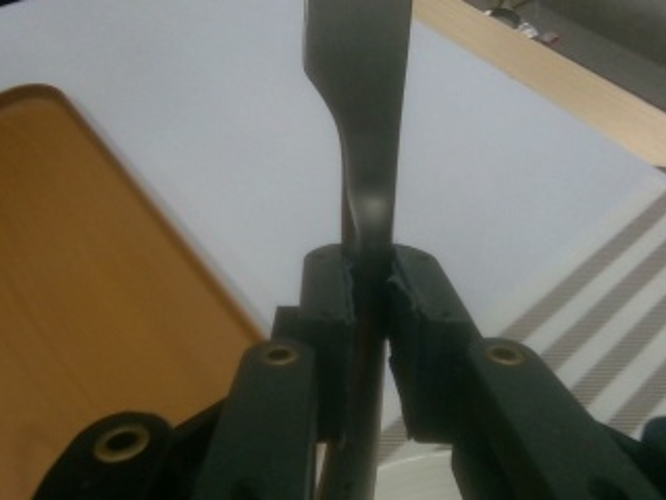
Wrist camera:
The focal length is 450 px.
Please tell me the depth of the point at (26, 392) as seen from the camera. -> 0.240 metres
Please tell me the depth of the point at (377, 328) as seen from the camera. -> 0.087 metres
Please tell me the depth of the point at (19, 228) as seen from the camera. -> 0.299 metres
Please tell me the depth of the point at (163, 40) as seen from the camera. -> 0.425 metres
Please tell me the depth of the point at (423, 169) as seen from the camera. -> 0.339 metres
